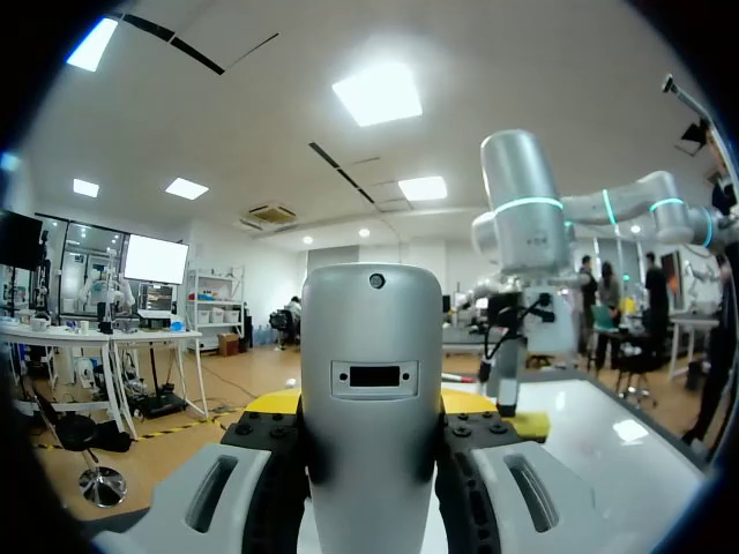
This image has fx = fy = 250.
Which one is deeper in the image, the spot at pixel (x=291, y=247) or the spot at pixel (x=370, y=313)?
Between the spot at pixel (x=291, y=247) and the spot at pixel (x=370, y=313), the one that lies farther from the camera is the spot at pixel (x=291, y=247).
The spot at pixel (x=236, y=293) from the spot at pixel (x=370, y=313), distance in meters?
The spot at pixel (x=236, y=293) and the spot at pixel (x=370, y=313) sit about 5.31 m from each other.
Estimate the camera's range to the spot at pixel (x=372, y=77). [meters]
The spot at pixel (x=372, y=77) sits 1.29 m from the camera.
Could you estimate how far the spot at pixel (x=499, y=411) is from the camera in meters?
The camera sees the spot at pixel (x=499, y=411) at a depth of 0.23 m.
